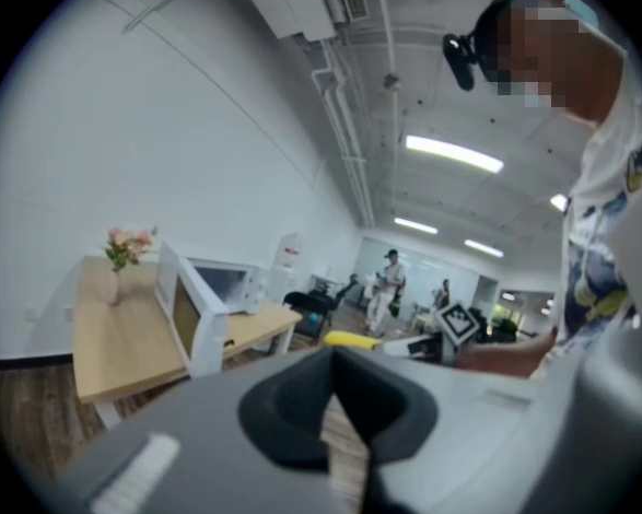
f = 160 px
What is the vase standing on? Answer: It is standing on a light wooden table.
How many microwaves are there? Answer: There is one microwave.
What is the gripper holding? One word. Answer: Nothing
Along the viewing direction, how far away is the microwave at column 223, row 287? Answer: approximately 2.5 ft
